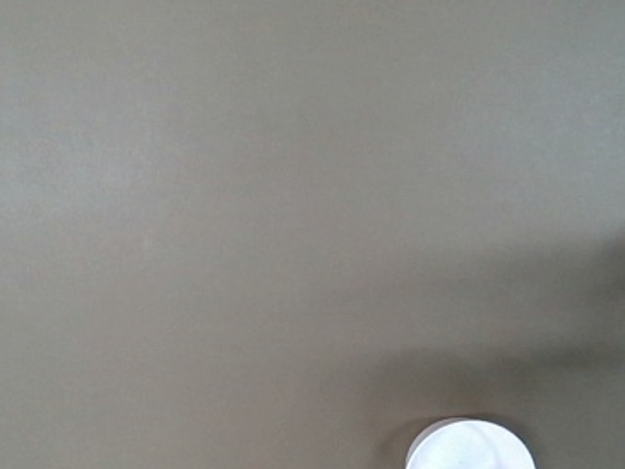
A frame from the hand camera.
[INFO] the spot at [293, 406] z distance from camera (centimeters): 61.9
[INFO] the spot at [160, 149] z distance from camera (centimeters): 60.1
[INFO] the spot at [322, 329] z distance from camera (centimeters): 61.9
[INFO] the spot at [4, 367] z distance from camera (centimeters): 59.6
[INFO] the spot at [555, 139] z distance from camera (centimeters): 62.8
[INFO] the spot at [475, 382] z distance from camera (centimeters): 63.2
